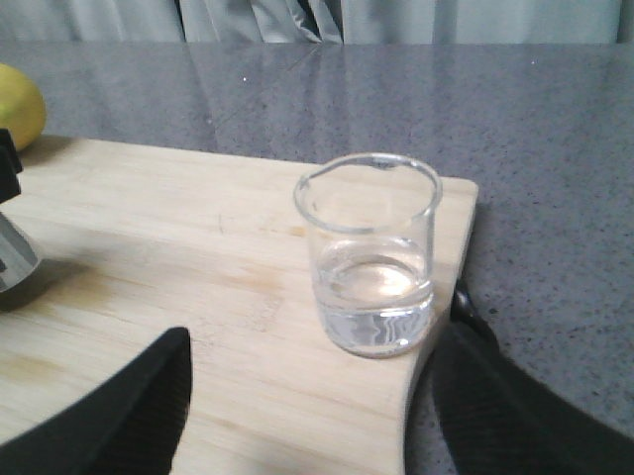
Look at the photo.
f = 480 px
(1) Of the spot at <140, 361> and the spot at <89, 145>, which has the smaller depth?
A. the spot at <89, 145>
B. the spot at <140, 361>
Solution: B
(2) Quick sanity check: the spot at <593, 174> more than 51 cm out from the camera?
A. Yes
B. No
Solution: B
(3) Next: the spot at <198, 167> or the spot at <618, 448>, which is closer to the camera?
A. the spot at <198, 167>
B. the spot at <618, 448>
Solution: B
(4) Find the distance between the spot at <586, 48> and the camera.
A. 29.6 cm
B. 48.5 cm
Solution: B
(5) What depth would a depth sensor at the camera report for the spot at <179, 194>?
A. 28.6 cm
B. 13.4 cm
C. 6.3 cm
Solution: A
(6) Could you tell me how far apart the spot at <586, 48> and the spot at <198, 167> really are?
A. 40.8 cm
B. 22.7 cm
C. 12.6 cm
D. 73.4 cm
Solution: A
